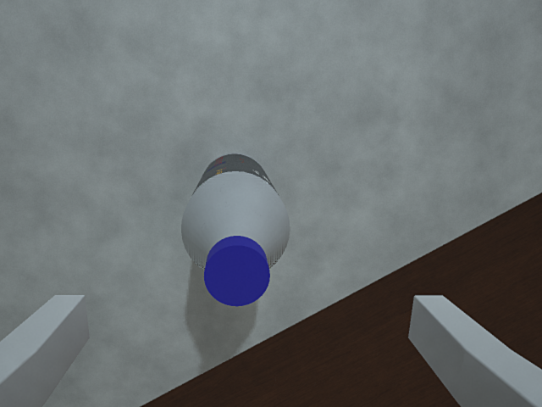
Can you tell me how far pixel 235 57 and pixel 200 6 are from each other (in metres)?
0.056

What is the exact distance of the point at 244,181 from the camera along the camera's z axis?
210 mm

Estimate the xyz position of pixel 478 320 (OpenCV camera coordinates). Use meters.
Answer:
(0.809, 0.460, 1.430)

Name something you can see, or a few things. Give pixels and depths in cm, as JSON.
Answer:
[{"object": "bottle", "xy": [236, 215], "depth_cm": 18.6}]

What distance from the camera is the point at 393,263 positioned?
0.411 metres

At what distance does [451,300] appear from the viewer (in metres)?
1.395

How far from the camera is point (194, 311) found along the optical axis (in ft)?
1.310

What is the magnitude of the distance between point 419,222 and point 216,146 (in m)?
0.240

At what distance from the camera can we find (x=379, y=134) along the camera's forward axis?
0.373m

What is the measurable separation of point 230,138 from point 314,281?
187mm

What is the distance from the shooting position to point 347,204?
38.8 cm

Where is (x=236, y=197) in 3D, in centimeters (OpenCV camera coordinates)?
(-2.0, -0.4, 19.8)

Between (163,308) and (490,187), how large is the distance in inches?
15.34

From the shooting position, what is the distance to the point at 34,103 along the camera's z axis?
0.328 meters

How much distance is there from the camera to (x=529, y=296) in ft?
4.678
